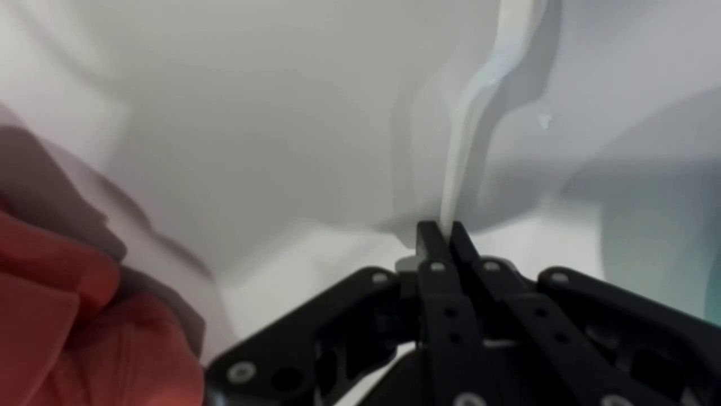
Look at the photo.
is pixel column 593, row 84 more distant from the lens than pixel column 279, row 188
Answer yes or no.
No
How far is pixel column 556, row 230 from where the picture was taken (inches)? Tell me briefly.
It's roughly 6.7 inches from the lens.
Can you tell how far pixel column 541, row 79 is from the camera (inches)? Tell me briefly.
I'd estimate 5.9 inches.
Camera-to-pixel column 524, row 110 range (inches)? Tell me briefly.
About 6.1 inches from the camera.
3.9 inches: is pixel column 216, row 54 farther than that from the camera? Answer yes or no.
Yes
Where along the depth axis is pixel column 446, row 144, counting from the camera (inches)? Tell me briefly.
6.4 inches from the camera.
